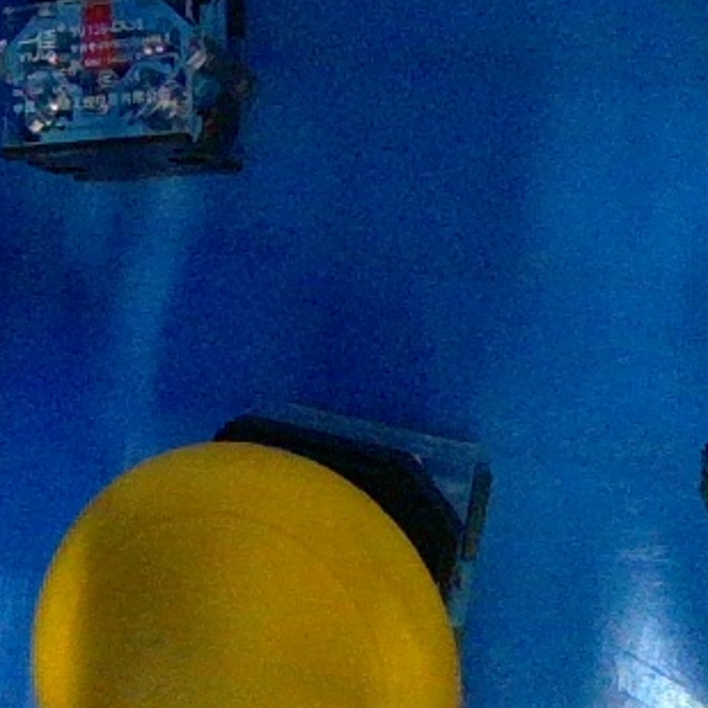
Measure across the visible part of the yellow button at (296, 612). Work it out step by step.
True size ≈ 3.8 cm
Opposite edges: (37, 612), (447, 612)
Size in pixels = 447 − 37 = 410 px
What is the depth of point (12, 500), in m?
0.165
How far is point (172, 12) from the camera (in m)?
0.143
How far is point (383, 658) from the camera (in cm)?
7.4
